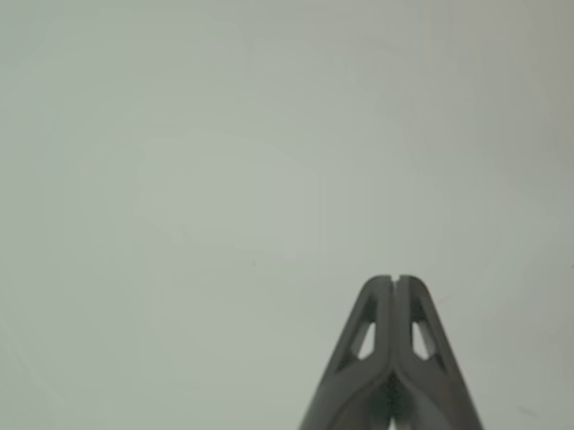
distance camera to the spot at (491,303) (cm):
65.3
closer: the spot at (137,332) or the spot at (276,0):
spot at (276,0)
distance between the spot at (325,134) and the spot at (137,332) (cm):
36.0
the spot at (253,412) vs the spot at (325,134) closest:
spot at (325,134)
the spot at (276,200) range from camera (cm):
63.4
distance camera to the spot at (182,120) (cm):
61.3
